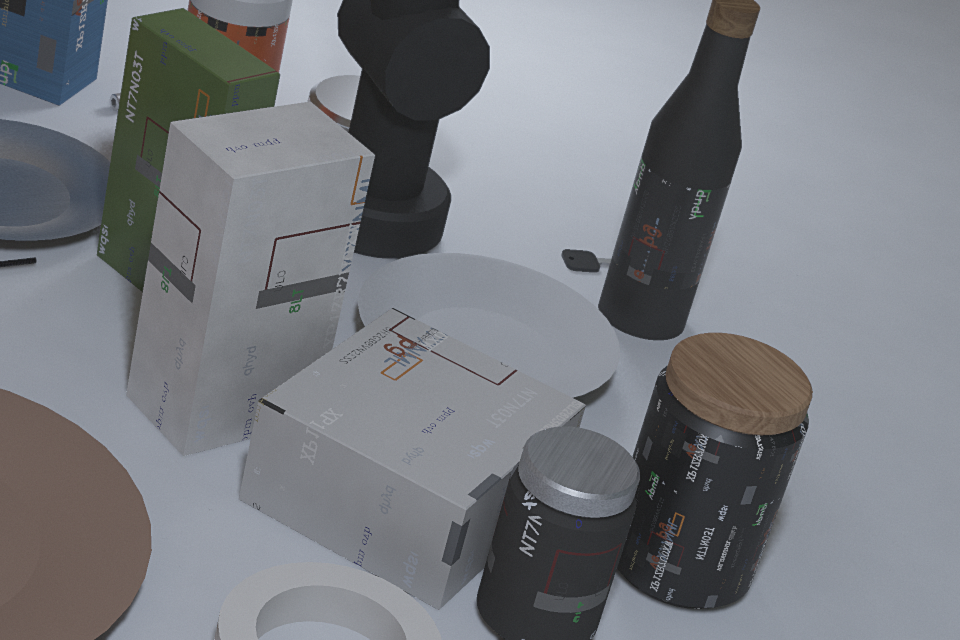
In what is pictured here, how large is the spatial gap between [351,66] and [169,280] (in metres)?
0.530

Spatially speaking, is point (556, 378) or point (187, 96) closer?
point (187, 96)

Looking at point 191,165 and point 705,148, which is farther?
point 705,148

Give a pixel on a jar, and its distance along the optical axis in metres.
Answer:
[559,536], 1.087 metres

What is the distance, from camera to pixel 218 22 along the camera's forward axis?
4.777 ft

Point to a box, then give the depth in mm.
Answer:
(399, 452), 1139 mm

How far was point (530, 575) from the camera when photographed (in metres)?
1.104

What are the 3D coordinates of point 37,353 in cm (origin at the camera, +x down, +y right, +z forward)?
(1.9, -25.7, 126.3)

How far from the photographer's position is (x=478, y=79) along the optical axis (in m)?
1.397

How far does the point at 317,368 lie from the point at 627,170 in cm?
50.6

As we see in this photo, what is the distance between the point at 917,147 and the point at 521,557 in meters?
0.806

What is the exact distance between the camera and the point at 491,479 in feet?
3.727

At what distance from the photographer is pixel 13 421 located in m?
1.181

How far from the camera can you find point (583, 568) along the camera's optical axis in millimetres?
1099

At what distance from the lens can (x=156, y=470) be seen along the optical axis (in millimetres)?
1193

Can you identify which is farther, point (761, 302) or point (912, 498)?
point (761, 302)

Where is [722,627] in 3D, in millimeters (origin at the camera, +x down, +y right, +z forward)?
(168, 132, 1186)

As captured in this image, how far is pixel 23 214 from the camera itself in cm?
138.2

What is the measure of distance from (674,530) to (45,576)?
331mm
